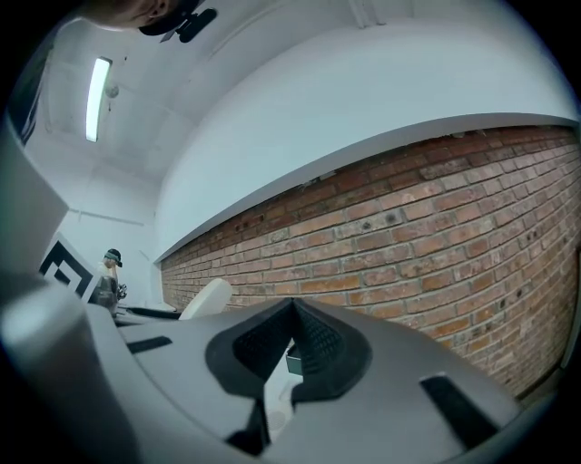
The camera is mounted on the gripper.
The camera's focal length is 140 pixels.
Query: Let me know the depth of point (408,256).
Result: ~0.357m
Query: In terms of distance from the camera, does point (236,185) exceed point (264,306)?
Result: yes
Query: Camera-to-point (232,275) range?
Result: ~0.750m
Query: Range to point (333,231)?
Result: ~0.498m
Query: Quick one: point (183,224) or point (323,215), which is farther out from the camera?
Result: point (183,224)
